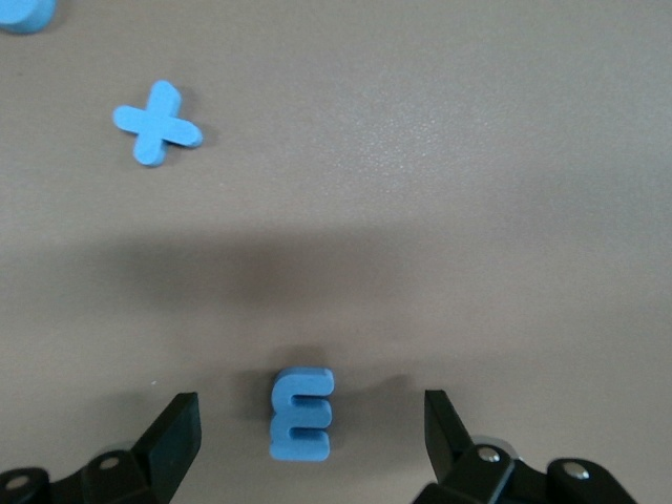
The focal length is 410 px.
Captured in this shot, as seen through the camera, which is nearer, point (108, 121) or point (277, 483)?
point (108, 121)

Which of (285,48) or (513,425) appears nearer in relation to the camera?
(285,48)

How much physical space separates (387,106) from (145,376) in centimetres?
14.2

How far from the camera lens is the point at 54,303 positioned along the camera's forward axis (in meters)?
0.15

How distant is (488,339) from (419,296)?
0.114ft

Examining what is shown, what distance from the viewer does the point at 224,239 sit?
156 millimetres

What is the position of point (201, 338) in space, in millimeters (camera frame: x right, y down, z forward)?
(-54, 34, 160)

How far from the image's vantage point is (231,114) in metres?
0.15

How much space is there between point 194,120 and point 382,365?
0.394 ft

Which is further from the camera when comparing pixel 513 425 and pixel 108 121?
pixel 513 425

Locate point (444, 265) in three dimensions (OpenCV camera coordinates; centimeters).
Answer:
(4.2, 0.5, 16.2)

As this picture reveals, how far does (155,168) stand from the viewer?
15.2 centimetres

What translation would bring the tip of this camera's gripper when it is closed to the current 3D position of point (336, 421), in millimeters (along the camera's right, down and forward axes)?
(10, 10, 4)

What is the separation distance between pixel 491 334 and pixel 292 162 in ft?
0.35

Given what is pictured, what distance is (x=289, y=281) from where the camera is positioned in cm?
15.9

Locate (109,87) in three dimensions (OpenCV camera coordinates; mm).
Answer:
(-84, -61, 147)

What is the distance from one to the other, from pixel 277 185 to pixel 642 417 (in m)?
0.18

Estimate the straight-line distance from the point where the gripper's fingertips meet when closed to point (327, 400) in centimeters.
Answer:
0.7

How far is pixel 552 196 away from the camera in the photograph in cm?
16.1

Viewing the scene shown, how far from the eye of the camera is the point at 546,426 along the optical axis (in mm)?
173

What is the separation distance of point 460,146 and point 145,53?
0.400ft

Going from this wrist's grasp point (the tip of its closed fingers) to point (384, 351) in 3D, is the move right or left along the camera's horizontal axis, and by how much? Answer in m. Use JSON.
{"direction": "right", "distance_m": 0.030}

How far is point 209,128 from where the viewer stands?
15.1 centimetres

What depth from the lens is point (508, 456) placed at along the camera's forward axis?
0.346ft

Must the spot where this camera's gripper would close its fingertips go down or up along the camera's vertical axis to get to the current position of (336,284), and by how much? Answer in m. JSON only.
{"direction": "up", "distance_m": 0.048}
